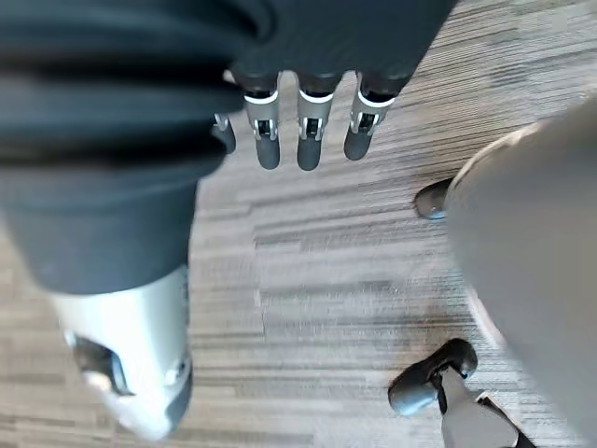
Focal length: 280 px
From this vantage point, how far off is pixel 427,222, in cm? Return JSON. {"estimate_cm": 54.0}
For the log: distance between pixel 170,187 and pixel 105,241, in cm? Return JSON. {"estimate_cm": 2.0}
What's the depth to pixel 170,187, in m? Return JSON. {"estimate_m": 0.064}
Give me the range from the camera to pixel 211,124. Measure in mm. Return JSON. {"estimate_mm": 64}
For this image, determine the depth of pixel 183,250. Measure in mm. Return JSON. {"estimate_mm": 97}
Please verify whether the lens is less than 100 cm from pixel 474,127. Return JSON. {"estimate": true}
